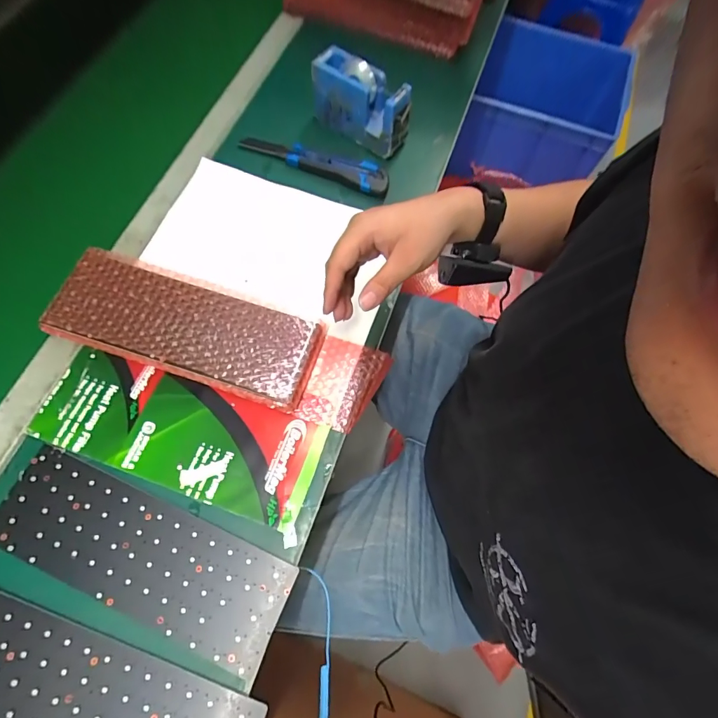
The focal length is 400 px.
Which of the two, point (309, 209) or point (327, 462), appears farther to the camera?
point (309, 209)

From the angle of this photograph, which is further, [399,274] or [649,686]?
[399,274]

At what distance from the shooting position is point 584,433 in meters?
0.210

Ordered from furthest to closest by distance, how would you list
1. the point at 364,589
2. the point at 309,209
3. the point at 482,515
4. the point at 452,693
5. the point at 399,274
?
the point at 452,693 > the point at 309,209 > the point at 364,589 > the point at 399,274 > the point at 482,515

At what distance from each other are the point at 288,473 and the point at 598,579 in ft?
0.921

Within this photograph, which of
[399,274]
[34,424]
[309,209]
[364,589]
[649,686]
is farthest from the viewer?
[309,209]

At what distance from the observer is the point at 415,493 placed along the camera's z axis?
52.6cm

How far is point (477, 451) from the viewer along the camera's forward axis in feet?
1.078

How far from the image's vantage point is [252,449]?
406mm

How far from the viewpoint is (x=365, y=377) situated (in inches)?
17.09

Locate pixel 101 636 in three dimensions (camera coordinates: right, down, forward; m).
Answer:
(-0.222, 0.239, 0.343)

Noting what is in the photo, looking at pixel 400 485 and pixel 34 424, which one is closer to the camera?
pixel 34 424

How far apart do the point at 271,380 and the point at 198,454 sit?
0.104 metres

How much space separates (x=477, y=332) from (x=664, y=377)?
524 millimetres

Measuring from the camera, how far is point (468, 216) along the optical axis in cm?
36.4

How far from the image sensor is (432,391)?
0.575 meters

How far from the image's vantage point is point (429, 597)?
0.483 meters

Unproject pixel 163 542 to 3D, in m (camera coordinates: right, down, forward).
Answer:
(-0.182, 0.171, 0.371)

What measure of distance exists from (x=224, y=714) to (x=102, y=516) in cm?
20.1

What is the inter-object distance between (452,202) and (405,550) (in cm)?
41.0

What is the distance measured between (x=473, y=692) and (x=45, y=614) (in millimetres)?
973

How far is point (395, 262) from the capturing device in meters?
0.347

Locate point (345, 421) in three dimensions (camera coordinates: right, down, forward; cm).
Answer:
(-1.4, 6.6, 41.9)
